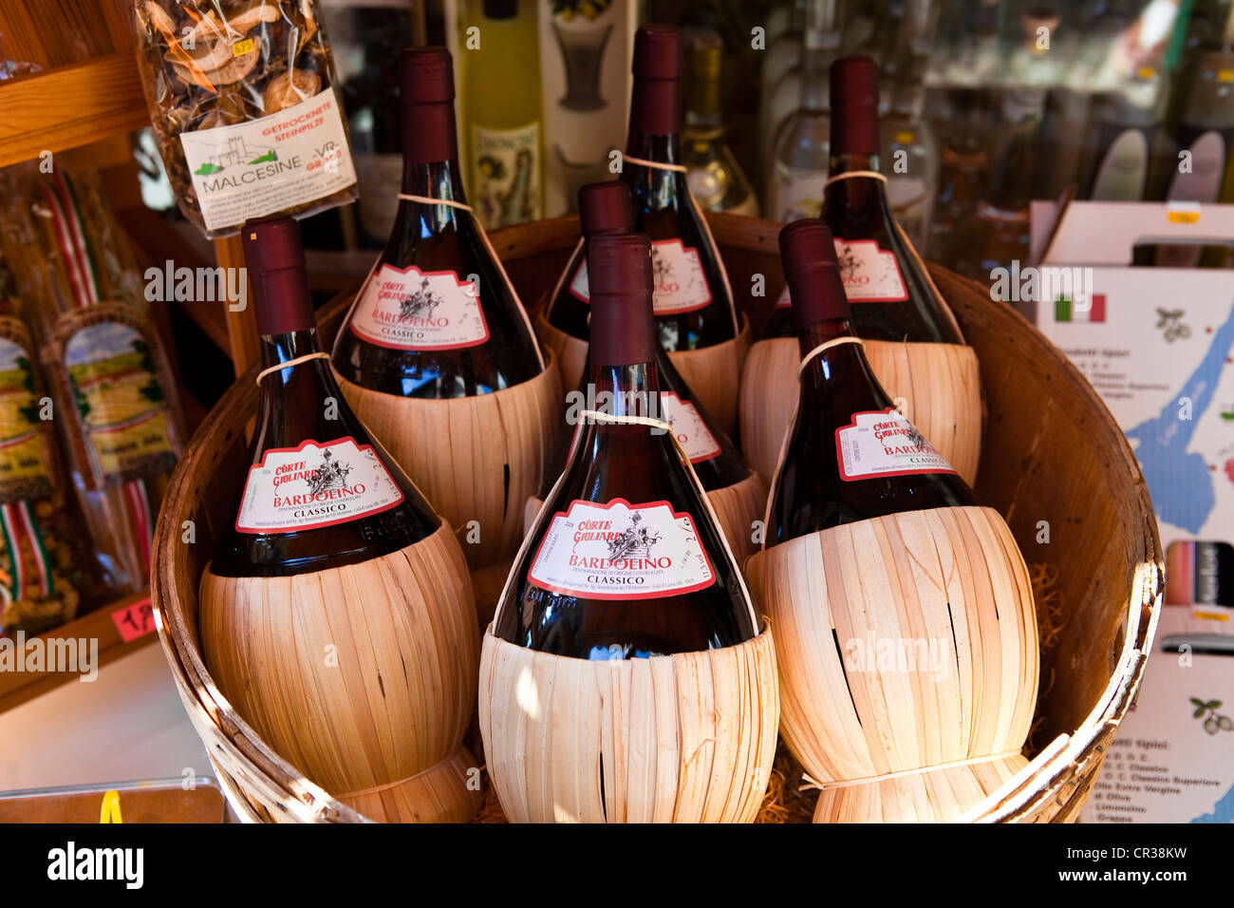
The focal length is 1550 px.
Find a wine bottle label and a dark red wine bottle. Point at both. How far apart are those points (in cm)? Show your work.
Wine bottle label: at (621, 553), depth ~ 72.6 cm
Dark red wine bottle: at (624, 506), depth ~ 73.9 cm
Difference across the image ~ 2.1 cm
Depth difference = 73.9 - 72.6 = 1.3 cm
Straight-line distance = sqrt(difference across the image**2 + depth difference**2) = sqrt(2.1**2 + 1.3**2) = 2.5 cm
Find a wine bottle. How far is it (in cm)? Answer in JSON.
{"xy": [328, 566], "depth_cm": 77.2}
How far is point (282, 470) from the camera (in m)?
0.79
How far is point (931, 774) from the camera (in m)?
0.76
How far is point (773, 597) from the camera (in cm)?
77.7
